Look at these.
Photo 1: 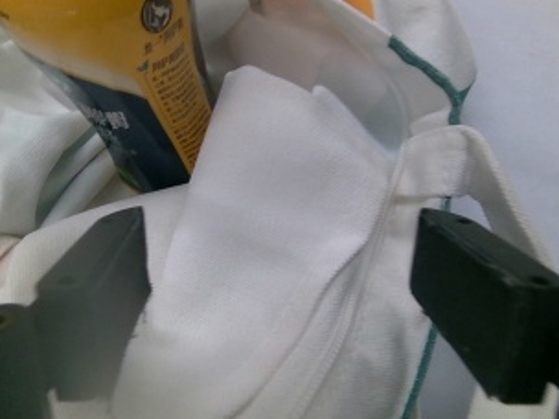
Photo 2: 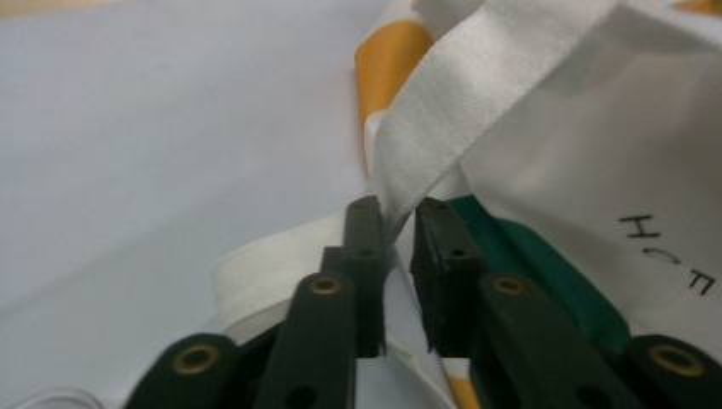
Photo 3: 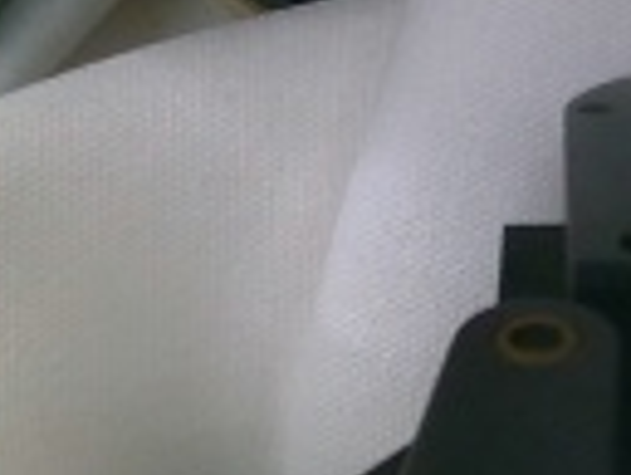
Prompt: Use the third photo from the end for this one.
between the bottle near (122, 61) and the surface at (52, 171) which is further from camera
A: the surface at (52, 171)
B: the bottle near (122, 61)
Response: A

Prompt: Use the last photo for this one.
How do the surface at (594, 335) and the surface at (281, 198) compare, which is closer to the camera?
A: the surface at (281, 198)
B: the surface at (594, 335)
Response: B

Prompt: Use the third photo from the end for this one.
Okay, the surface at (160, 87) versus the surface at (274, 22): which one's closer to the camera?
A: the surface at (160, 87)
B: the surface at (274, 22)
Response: A

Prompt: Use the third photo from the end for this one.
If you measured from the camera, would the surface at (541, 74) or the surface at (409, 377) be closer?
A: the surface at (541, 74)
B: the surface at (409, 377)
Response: B

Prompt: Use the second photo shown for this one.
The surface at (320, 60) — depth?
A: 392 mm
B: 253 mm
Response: B

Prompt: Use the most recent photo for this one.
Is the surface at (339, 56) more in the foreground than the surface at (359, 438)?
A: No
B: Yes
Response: A

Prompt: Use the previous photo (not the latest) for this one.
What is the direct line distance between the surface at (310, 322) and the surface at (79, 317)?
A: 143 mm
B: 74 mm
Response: A

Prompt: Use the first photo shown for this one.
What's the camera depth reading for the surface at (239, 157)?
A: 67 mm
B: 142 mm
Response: B

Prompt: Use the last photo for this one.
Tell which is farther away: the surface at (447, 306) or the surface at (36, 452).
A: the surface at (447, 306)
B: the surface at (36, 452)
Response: B

